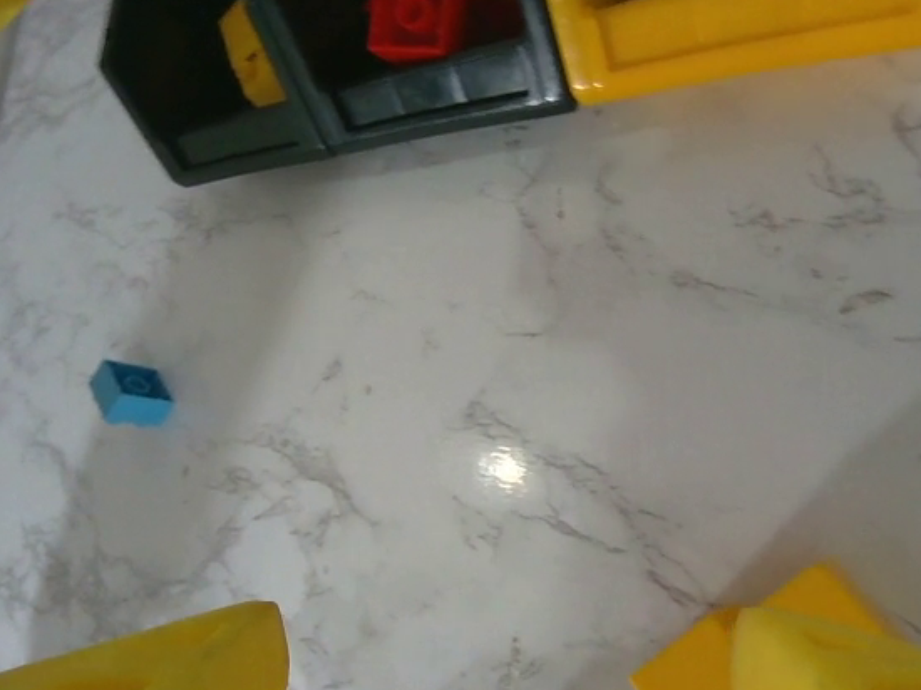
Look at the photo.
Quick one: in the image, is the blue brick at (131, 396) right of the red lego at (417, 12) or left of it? left
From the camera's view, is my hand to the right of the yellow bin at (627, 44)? No.
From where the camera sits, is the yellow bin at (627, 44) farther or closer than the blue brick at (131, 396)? closer
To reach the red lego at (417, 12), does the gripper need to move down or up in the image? up
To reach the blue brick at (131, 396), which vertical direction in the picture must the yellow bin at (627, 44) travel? down
